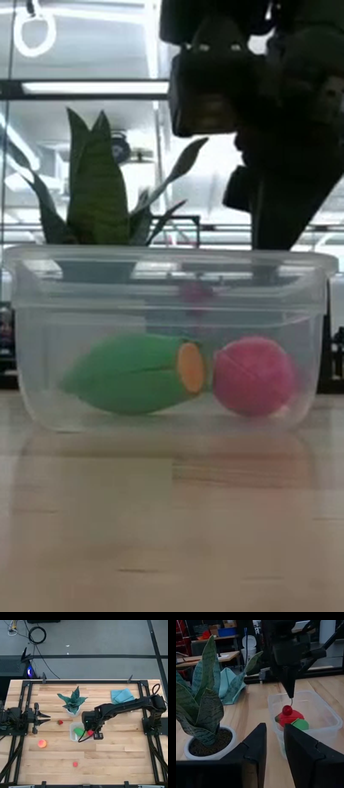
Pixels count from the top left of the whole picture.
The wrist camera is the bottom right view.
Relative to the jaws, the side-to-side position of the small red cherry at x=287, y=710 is 5.3 centimeters to the right.
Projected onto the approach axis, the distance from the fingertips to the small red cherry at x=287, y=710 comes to 25.8 centimeters.
